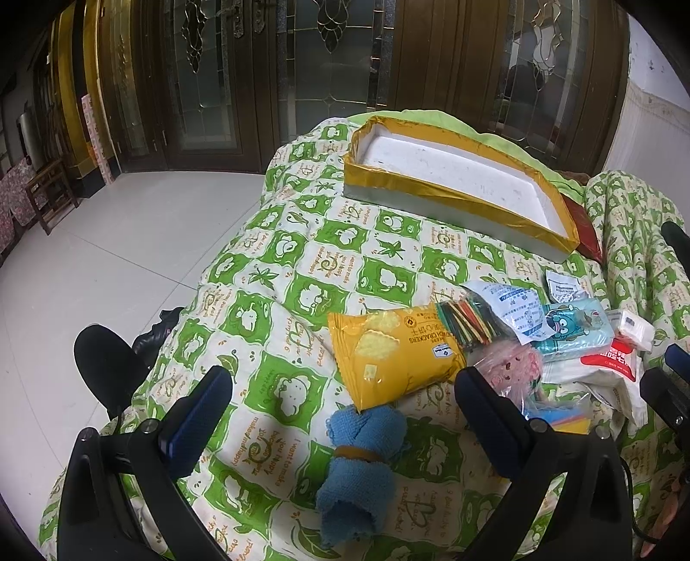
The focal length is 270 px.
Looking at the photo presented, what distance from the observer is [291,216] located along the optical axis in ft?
0.809

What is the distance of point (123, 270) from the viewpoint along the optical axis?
2.726ft

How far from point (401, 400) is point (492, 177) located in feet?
1.206

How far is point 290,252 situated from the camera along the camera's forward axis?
0.217 m

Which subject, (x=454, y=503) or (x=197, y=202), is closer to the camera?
(x=454, y=503)

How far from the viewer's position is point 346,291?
0.200 m

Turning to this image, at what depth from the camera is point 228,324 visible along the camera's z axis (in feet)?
0.608

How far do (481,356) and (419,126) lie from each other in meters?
0.356

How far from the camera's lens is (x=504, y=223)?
0.788 feet

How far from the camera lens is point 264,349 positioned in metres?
0.166

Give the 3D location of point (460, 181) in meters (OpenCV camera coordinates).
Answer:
(0.163, -0.153, 0.325)

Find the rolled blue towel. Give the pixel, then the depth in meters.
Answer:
[360,464], 0.102 meters

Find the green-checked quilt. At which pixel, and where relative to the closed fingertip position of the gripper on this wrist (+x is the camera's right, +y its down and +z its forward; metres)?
[268, 276], offset (-0.061, -0.046, 0.077)

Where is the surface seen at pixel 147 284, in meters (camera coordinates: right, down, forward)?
(-0.728, -0.021, 0.784)

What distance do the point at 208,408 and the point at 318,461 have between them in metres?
0.074

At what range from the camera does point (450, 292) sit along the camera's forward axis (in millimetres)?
206

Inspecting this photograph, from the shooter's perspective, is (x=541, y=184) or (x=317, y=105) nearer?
(x=541, y=184)

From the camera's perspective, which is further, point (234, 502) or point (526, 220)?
point (526, 220)

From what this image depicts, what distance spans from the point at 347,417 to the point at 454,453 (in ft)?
0.240
